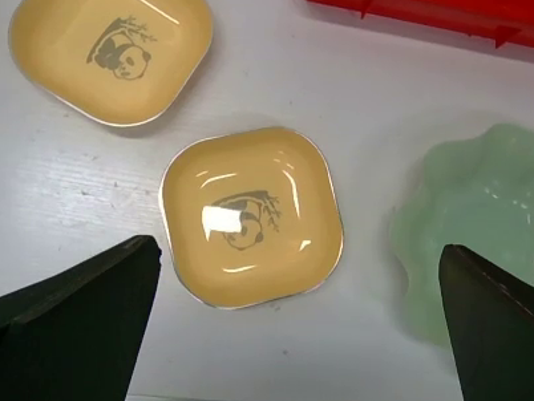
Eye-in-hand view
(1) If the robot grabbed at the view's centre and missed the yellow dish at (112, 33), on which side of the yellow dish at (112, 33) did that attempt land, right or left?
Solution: right
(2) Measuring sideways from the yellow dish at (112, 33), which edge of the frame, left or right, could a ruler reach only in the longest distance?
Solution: right
